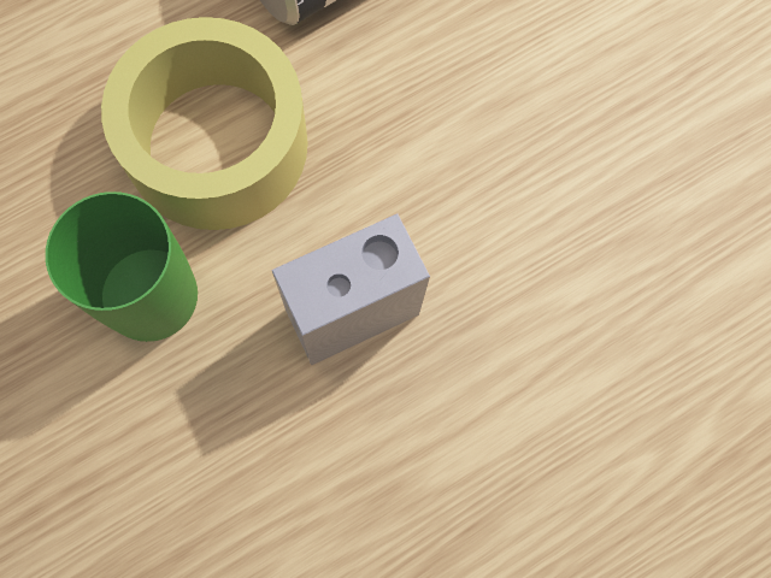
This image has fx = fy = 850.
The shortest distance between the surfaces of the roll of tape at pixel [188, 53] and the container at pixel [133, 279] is 0.6 inches.
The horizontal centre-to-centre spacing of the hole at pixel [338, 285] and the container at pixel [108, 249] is 4.1 inches.
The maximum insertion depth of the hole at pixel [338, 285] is 0.3 inches.
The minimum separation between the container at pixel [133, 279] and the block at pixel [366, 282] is 1.8 inches.
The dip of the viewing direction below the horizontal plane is 75 degrees.
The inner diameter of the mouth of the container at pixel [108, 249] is 2.1 inches.
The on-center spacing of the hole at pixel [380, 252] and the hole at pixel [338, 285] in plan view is 1.0 inches.
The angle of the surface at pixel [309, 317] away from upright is 90 degrees.
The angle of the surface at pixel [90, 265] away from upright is 2 degrees.
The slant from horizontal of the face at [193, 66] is 90 degrees.
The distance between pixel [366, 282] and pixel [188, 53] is 6.8 inches.
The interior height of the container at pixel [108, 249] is 3.0 inches.
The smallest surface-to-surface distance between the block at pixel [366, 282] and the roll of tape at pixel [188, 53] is 2.1 inches.
